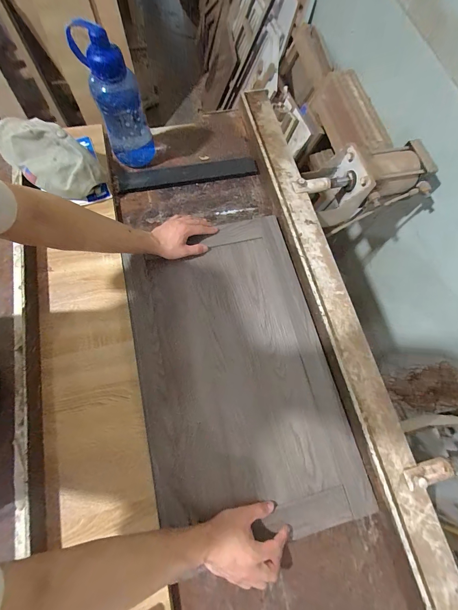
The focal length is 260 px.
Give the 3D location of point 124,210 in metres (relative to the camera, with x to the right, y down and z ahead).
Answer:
(-0.259, -0.234, 0.651)

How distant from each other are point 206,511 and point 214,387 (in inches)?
8.40

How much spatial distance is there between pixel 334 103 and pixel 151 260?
3.148 feet

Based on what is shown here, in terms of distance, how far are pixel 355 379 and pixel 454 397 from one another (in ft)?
1.836

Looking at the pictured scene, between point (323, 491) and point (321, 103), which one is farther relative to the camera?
point (321, 103)

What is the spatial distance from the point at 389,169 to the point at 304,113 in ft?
1.820

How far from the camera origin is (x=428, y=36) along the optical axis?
2.073 ft

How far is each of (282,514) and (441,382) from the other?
2.413ft

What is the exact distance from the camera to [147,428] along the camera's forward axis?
0.500 m

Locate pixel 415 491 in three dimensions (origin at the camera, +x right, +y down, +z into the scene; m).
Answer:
(0.345, 0.346, 0.488)

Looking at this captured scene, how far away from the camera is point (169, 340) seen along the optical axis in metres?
0.564

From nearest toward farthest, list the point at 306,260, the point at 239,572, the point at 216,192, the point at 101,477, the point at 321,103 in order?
the point at 239,572 < the point at 101,477 < the point at 306,260 < the point at 216,192 < the point at 321,103

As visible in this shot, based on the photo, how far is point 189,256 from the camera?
611 mm

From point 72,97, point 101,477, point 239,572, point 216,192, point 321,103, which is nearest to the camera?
point 239,572

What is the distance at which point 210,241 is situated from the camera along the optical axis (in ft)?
2.077

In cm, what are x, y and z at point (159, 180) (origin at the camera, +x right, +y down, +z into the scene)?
(-18.1, -32.5, 68.7)

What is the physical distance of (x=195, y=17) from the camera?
1.777 metres

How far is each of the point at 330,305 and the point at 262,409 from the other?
27.1cm

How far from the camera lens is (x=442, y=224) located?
0.878 metres

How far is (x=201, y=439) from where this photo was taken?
1.661 ft

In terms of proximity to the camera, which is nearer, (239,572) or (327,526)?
(239,572)

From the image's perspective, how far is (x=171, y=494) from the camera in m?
0.477

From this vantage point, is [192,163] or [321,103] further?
[321,103]
